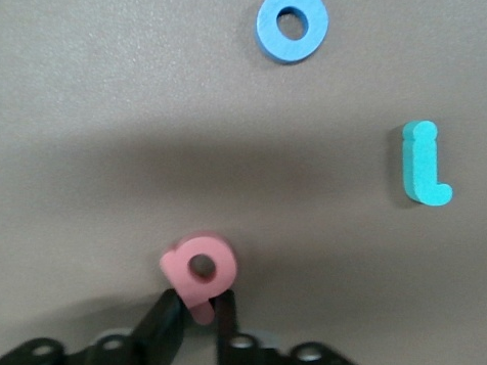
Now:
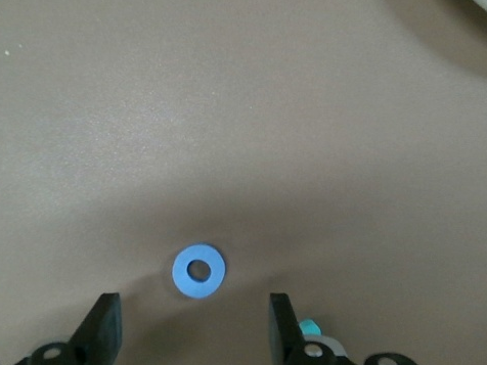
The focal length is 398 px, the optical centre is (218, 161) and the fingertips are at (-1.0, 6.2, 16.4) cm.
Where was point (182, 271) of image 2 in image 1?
[270, 20]
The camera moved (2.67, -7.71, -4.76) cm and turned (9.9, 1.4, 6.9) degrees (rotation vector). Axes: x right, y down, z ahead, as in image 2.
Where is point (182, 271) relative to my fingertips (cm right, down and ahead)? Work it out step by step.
Match in image 1: (270, 20)
Lens distortion: small
Corrected for the turn = (270, 20) rotated by (-9.9, -1.4, -6.9) degrees = (246, 89)
Parallax in y = 89 − 271 = -182 px
Pixels from centre = 89 − 161 = -72 px
Depth = (focal length × move down − pixels from centre × move ahead) ÷ parallax = (398 × (-7.71) − (-72) × (-4.76)) ÷ (-182) = (-3068.58 − 342.72) ÷ (-182) = -3411.3 ÷ (-182) = 18.7 cm
Right of the camera = (x − centre x) × depth ÷ focal length = (182 − 218) × 18.7 ÷ 398 = -1.7 cm
Down from the camera = (y − centre y) × depth ÷ focal length = (271 − 161) × 18.7 ÷ 398 = 5.2 cm
From the fingertips = (right, down, depth) − fingertips = (-1.7, 5.2, 18.7) − (-1.0, 6.2, 16.4) = (-0.7, -1.0, 2.3) cm
Is that point where the fingertips would close? no
